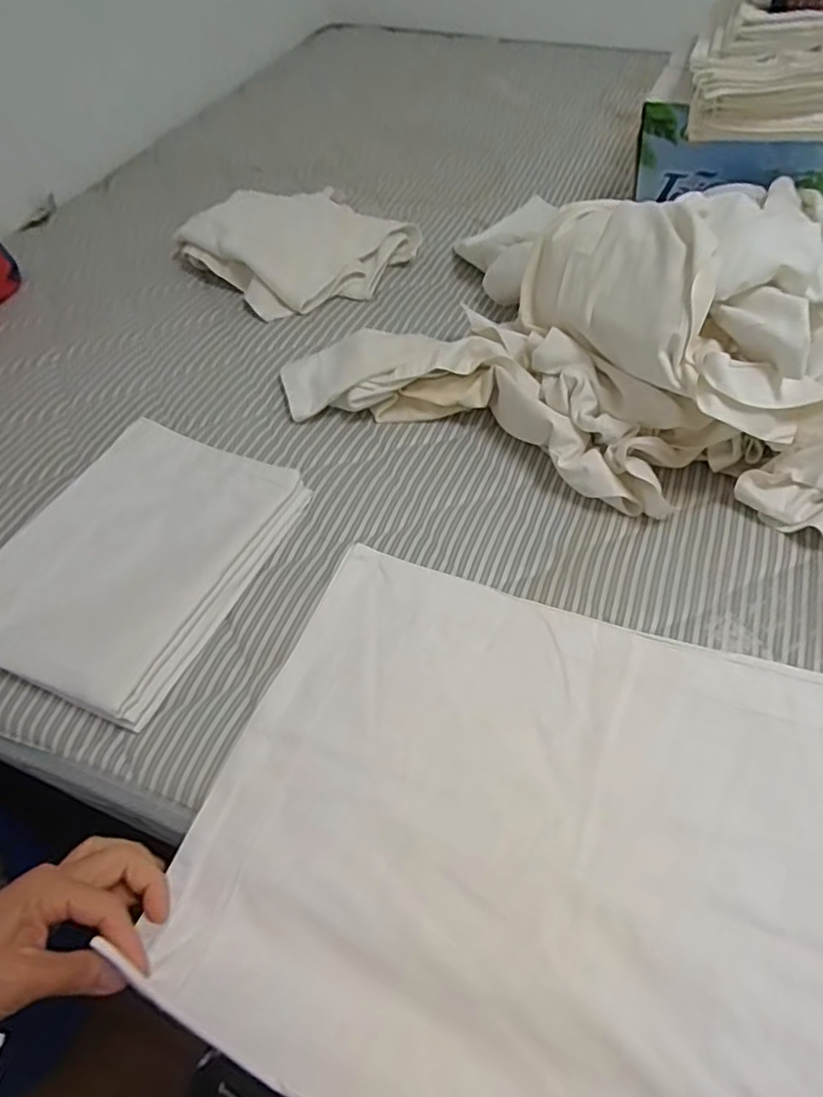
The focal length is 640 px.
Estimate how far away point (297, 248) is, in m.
0.883
